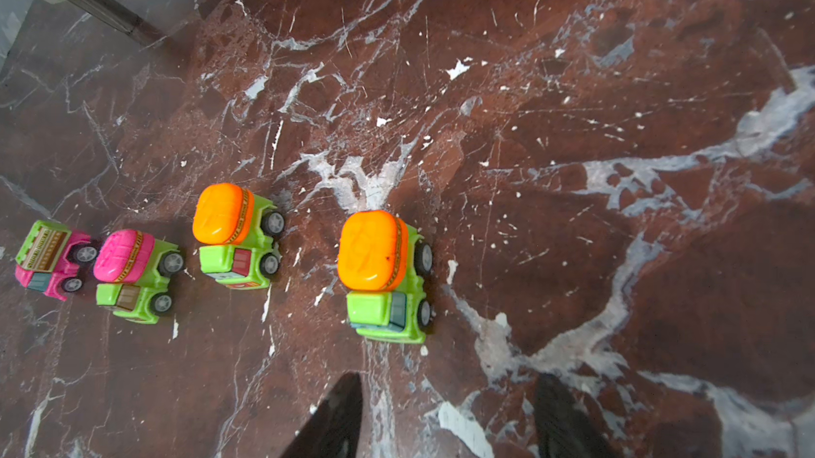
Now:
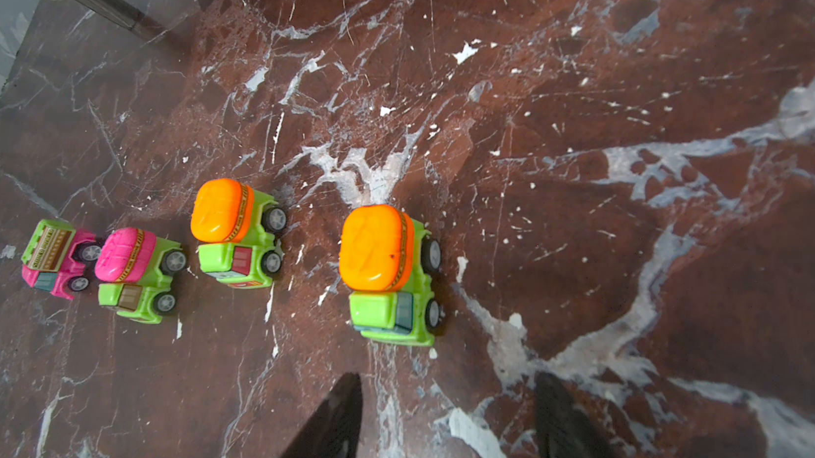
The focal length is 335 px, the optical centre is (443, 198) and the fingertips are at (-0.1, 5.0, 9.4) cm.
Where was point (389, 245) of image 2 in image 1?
[385, 248]
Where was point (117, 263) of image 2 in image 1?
[116, 264]
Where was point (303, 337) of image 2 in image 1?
[299, 336]
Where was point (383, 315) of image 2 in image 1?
[379, 313]
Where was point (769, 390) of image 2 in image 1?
[725, 380]
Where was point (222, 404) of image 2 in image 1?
[218, 402]
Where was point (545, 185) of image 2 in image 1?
[530, 195]
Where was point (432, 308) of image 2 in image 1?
[423, 307]
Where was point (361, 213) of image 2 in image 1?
[359, 218]
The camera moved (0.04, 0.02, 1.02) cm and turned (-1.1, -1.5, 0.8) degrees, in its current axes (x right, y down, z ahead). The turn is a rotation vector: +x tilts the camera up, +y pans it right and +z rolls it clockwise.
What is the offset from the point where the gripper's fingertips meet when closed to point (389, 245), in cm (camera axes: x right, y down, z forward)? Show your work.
Match in image 1: (385, 248)
Lens distortion: small
Without the rotation = (385, 248) rotated by (1.1, 1.5, -0.8) degrees = (395, 242)
Shift in x = 395 - 389 = 6 px, too small to triangulate
Depth by eye ≈ 11.7 cm
Right of the camera = (x - centre x) · depth / focal length = (389 - 443) · 11.7 / 335 = -1.9 cm
Down from the camera = (y - centre y) · depth / focal length = (245 - 198) · 11.7 / 335 = 1.6 cm
Offset = (right, down, depth) - fingertips = (-1.9, 1.6, 11.7) - (-0.1, 5.0, 9.4) = (-1.8, -3.4, 2.3) cm
Is that point where the fingertips would close? no
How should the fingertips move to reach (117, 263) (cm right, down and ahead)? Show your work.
Match in image 1: (116, 264)
Lens distortion: small
Without the rotation = (116, 264) rotated by (1.1, 1.5, -0.8) degrees = (135, 260)
Shift in x = 135 - 117 = 18 px
Pixels from centre = 135 - 443 = -308 px
Depth = (focal length · move right - pixels from centre · move ahead) / shift = (335 · 0.04 - (-308) · 1.02) / 18 = (13.4 - (-314.16)) / 18 = 327.56 / 18 = 18.2 cm
Right of the camera ≈ -17.7 cm
Down from the camera ≈ 3.3 cm
Offset = (right, down, depth) - fingertips = (-17.7, 3.3, 18.2) - (-0.1, 5.0, 9.4) = (-17.6, -1.7, 8.8) cm
Is that point where the fingertips would close? no
